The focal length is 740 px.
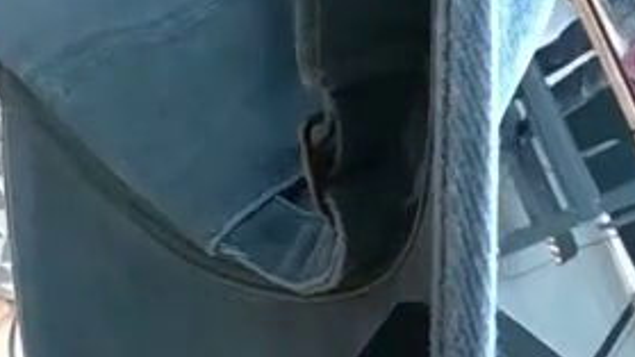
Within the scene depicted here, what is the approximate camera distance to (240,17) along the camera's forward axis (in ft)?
0.462

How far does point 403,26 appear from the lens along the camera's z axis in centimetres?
11.7

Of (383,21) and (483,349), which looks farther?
(383,21)

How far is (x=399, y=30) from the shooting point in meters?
0.117

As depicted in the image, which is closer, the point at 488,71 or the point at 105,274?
the point at 488,71

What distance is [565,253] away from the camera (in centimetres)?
361.7

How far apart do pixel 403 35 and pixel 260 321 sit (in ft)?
0.184

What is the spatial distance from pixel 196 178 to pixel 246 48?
2.6 cm

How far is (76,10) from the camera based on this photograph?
0.478ft

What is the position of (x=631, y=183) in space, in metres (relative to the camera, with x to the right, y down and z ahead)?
(1.234, 0.017, 2.813)

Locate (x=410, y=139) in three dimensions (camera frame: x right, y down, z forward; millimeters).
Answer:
(16, -6, 123)

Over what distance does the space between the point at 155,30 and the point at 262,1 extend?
0.021 m

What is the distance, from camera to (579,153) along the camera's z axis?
281.9 cm

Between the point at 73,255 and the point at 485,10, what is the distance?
0.107 meters

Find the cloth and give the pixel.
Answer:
[187, 183]

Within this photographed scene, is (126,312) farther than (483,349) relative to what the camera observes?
Yes

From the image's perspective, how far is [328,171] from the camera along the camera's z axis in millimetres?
127

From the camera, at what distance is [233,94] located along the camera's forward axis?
14.0cm
